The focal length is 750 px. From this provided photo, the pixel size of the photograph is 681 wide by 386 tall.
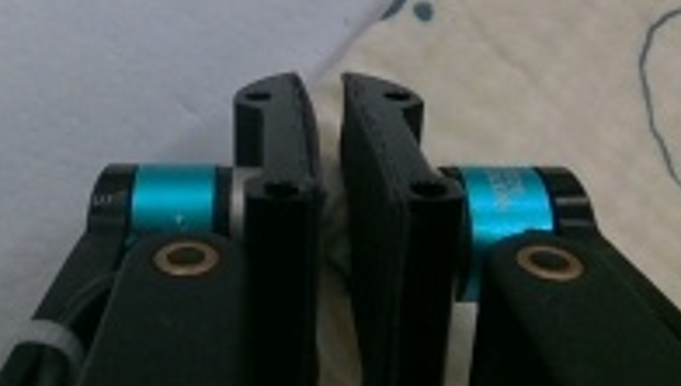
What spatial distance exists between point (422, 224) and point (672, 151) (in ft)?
0.178

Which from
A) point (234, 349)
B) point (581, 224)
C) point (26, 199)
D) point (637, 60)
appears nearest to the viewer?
point (234, 349)

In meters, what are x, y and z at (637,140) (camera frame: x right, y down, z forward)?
(0.042, -0.008, 0.113)

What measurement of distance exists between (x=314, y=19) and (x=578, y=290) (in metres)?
0.075

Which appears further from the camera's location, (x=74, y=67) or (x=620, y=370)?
(x=74, y=67)

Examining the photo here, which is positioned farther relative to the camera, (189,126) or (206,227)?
(189,126)

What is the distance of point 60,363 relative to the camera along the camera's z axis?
64 millimetres

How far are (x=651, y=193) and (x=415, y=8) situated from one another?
1.65 inches

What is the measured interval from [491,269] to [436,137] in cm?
3.5

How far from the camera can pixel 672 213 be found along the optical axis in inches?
4.24

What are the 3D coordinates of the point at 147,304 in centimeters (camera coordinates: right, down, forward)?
(-1.6, 0.9, 6.3)

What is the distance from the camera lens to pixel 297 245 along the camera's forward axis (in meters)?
0.076

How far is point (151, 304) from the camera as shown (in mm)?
63

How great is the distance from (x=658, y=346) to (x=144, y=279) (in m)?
0.042

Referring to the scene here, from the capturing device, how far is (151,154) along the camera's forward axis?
11.1 cm

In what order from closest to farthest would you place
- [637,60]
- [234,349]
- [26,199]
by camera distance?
[234,349], [26,199], [637,60]

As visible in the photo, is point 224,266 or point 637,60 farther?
point 637,60

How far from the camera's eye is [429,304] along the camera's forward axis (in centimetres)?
7.9

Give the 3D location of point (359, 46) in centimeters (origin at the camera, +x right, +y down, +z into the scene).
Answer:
(0.3, -2.2, 11.4)

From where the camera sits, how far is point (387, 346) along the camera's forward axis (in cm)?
8.2

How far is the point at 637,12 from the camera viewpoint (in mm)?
132

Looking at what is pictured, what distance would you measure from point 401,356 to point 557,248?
0.019 m

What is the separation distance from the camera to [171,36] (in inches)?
4.70
